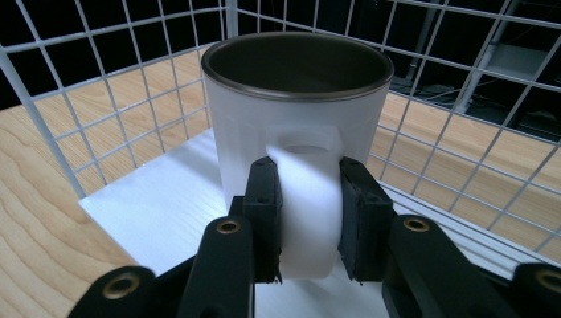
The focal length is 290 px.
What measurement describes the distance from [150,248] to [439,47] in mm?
1809

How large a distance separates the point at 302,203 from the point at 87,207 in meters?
0.18

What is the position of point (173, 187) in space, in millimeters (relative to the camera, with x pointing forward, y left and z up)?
(212, 78, -21)

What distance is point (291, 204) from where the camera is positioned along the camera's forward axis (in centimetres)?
7.8

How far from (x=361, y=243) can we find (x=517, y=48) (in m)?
1.70

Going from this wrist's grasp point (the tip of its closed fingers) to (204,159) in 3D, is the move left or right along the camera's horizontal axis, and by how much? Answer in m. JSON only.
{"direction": "left", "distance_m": 0.071}

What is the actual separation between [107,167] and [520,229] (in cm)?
32.6

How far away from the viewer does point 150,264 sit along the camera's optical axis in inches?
6.49

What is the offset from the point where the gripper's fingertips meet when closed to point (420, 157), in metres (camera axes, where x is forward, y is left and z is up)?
(0.157, -0.123, 0.008)

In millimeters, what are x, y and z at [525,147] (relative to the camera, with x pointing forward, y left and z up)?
(294, -253, 11)

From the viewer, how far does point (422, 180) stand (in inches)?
9.53

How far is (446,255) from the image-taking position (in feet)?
0.19

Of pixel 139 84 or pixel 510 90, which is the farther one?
pixel 510 90

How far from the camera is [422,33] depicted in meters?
1.59

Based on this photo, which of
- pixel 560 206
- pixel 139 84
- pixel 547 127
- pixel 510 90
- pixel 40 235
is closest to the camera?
pixel 40 235

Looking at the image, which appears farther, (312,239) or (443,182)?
(443,182)

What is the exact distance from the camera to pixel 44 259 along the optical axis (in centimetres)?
17.7

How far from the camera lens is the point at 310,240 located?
0.08 meters

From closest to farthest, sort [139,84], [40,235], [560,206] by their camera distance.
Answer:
[40,235] < [560,206] < [139,84]

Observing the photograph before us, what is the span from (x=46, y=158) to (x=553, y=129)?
1803mm

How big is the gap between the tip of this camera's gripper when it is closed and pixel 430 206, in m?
0.14

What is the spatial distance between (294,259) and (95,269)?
0.499 feet

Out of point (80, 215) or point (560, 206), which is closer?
point (80, 215)

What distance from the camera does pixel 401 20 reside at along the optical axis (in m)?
1.56

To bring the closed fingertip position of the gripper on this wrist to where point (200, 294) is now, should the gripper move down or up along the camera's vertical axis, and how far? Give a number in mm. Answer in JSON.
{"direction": "down", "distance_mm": 17}

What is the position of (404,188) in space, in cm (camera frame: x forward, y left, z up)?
(23.3, -10.1, -2.4)

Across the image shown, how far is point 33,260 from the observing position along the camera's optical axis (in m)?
0.18
